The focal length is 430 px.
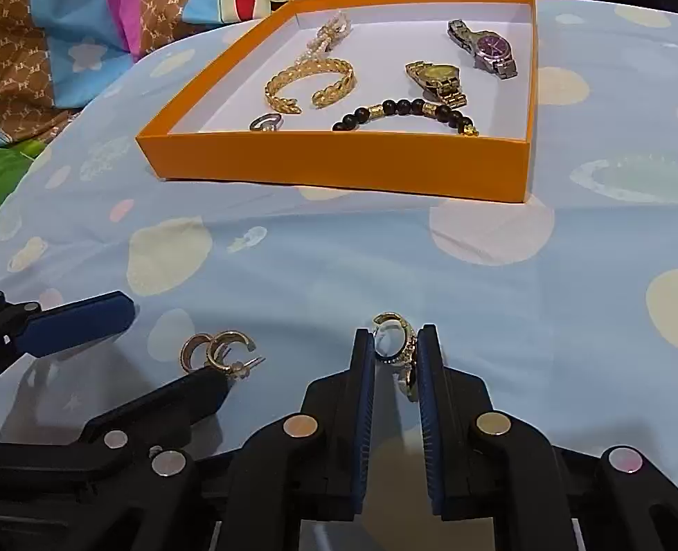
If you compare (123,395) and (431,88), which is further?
(431,88)

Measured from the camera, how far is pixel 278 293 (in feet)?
0.553

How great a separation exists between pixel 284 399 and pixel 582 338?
10.0 cm

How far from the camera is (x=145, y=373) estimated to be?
6.46 inches

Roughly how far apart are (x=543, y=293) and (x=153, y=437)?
0.134 meters

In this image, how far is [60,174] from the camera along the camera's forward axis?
30.9 cm

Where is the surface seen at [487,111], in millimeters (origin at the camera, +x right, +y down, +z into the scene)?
(77, -87, 206)

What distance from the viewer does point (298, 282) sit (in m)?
0.169

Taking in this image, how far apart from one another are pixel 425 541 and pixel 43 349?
161 millimetres

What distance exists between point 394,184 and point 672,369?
0.131 m

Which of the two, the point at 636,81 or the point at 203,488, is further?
the point at 636,81

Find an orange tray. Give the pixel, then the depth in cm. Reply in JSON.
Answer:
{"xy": [339, 167], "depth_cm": 18.3}

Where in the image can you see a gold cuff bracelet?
(311, 84)

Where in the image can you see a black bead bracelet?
[405, 109]

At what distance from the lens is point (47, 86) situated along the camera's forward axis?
19.87 inches

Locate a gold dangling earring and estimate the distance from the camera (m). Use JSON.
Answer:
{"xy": [399, 347], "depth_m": 0.139}

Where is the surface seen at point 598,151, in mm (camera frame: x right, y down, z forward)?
(120, -56, 167)

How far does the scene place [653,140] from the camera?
162 mm

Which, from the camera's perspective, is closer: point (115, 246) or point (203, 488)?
point (203, 488)

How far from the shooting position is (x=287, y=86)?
274 millimetres

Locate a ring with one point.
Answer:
[264,124]

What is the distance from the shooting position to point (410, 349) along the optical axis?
0.441 feet
